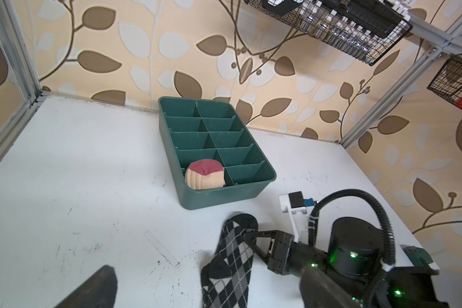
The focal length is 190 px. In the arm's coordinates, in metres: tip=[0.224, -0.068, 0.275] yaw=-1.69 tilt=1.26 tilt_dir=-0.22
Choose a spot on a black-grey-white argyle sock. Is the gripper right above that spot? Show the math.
Black-grey-white argyle sock: at (225, 274)
Spot straight below the gripper: below the image
Offset right in the image: about 0.115 m
Offset up in the image: about 0.089 m
Image right, in the arm's axes = (cos(yaw), sin(yaw)) = (cos(-1.69), sin(-1.69)) = (-0.119, -0.993)
Image up, in the arm's axes = (-sin(yaw), cos(yaw)) = (0.993, -0.119)
Move = offset right * image right + offset up * image up = 0.115 * (-0.119, -0.993) + 0.089 * (0.993, -0.119) = (0.075, -0.125) m
Goal = tip + move = (0.224, -0.068) + (0.075, -0.125) = (0.299, -0.193) m
Distance to move = sqrt(0.075^2 + (-0.125)^2) = 0.146 m
Lined up (within 0.02 m)? 0.146 >= 0.02, so no
